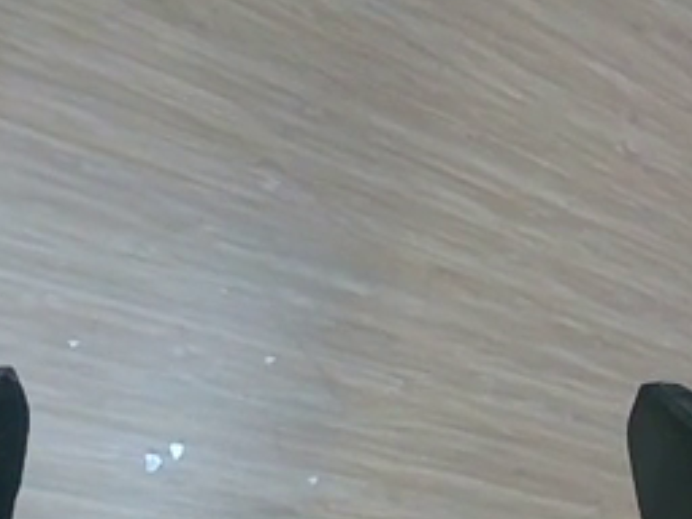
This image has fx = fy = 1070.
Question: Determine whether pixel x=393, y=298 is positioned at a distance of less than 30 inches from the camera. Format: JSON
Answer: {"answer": true}

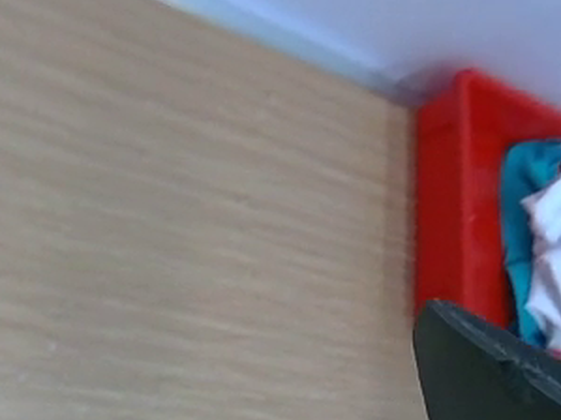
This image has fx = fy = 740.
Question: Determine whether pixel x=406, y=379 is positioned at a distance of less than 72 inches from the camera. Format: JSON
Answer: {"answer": true}

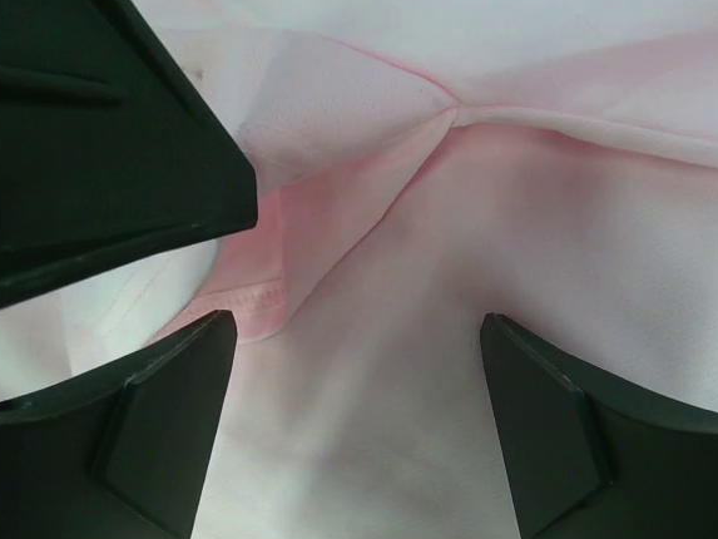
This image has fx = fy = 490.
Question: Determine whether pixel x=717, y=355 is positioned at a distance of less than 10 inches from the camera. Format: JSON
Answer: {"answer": true}

